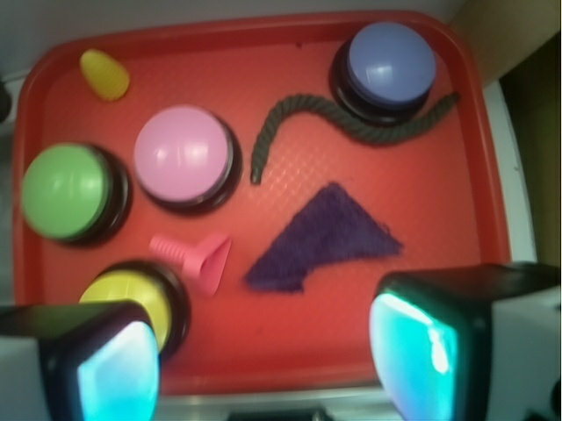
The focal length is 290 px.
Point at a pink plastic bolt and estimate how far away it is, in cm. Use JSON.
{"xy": [195, 258], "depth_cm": 19.7}
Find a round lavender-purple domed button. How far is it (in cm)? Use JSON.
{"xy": [391, 60], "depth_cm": 21.9}
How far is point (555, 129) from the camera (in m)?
0.225
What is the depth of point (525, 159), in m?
0.252
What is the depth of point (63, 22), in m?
0.223
